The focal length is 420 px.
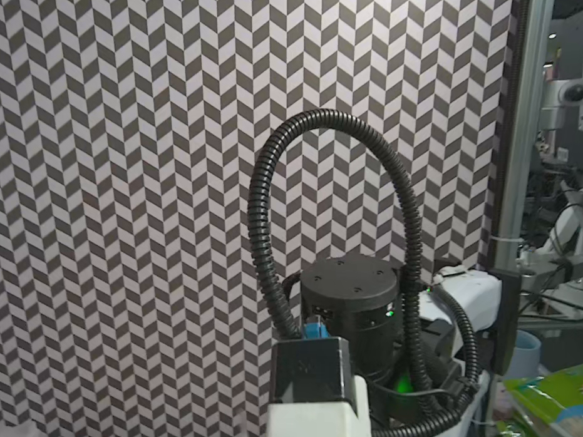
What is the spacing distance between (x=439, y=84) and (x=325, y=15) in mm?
186

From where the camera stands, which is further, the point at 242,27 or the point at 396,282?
the point at 242,27

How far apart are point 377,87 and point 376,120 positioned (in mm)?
43

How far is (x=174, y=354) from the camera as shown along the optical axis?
0.702 m

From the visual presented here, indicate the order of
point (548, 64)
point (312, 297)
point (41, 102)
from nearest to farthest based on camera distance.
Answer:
point (312, 297), point (41, 102), point (548, 64)

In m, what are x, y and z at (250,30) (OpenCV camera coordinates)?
(-0.060, -0.244, 0.588)

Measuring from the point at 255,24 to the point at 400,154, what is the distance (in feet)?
0.899

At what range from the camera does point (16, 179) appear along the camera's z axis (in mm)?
592

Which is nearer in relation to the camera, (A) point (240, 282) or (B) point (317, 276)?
(B) point (317, 276)

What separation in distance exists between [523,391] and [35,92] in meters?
0.893

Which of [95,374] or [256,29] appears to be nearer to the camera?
[256,29]

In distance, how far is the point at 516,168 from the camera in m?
0.662

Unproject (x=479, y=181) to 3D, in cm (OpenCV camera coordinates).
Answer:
(27.7, -5.2, 68.9)

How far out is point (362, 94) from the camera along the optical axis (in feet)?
2.065

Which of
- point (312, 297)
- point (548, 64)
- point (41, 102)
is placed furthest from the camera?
point (548, 64)

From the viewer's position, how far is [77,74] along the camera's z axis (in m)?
0.569

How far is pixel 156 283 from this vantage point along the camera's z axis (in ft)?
2.188

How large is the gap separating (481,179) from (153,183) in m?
0.497

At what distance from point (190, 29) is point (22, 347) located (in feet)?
1.849

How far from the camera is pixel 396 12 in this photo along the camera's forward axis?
60.8 cm

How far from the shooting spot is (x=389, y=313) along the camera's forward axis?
0.251 meters

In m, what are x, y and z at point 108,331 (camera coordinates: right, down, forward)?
(-0.313, 0.183, 0.675)

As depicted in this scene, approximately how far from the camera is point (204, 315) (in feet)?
2.270
